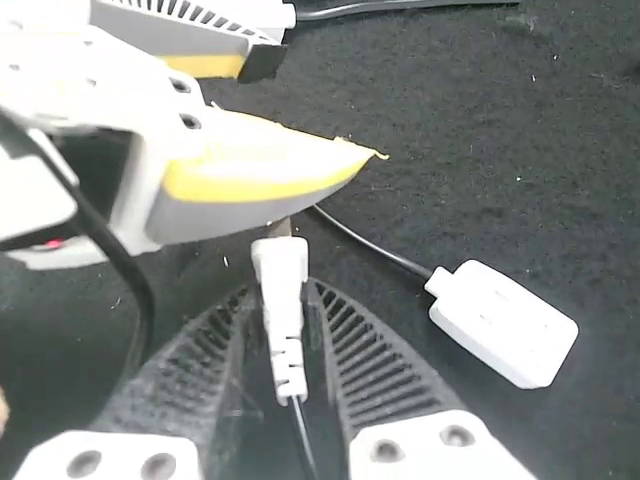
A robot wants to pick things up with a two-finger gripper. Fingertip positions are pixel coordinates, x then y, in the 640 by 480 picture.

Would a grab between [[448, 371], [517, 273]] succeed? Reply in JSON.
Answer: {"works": true}

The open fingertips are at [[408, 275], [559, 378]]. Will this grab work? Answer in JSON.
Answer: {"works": true}

